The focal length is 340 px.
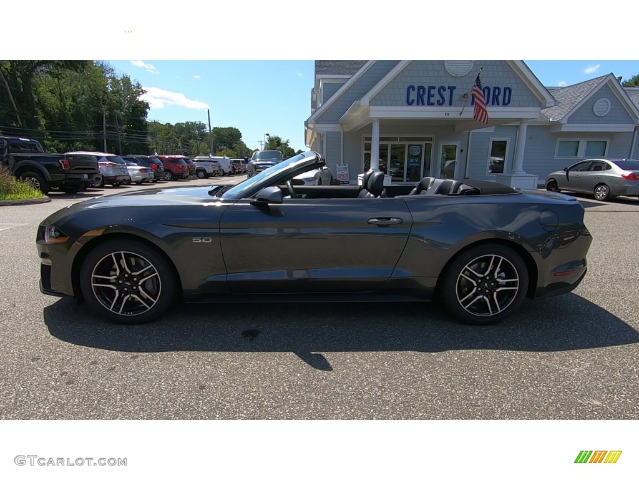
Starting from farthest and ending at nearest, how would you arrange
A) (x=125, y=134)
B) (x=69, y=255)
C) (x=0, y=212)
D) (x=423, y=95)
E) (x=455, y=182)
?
(x=125, y=134), (x=423, y=95), (x=0, y=212), (x=455, y=182), (x=69, y=255)

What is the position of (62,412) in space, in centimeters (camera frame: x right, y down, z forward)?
(-147, 99, 194)

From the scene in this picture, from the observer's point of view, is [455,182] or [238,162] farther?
[238,162]

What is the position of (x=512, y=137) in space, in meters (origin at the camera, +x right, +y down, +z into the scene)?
(9.42, -4.98, 16.52)

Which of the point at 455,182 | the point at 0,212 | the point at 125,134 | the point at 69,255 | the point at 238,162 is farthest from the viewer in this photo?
the point at 125,134

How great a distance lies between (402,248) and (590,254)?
13.6 feet

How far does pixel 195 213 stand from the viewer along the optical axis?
2.80 meters

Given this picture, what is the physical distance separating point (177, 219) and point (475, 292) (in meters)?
2.61

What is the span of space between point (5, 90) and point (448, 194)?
49609mm

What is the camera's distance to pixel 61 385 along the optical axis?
2154 millimetres

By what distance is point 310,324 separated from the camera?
2979 mm

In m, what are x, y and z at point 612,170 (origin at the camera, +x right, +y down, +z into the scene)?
(9.67, -2.30, 11.18)

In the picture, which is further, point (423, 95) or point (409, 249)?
point (423, 95)

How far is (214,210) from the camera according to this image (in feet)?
9.26

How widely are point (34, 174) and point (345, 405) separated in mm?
14696

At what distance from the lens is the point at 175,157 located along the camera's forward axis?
24062mm

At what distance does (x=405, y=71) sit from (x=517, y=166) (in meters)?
5.41

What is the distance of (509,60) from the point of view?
37.1 ft

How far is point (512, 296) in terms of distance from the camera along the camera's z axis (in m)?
2.98

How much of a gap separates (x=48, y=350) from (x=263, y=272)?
167 cm

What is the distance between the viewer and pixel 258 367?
2363 mm

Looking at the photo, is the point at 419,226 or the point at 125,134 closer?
the point at 419,226

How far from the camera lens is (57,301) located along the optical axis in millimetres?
3344
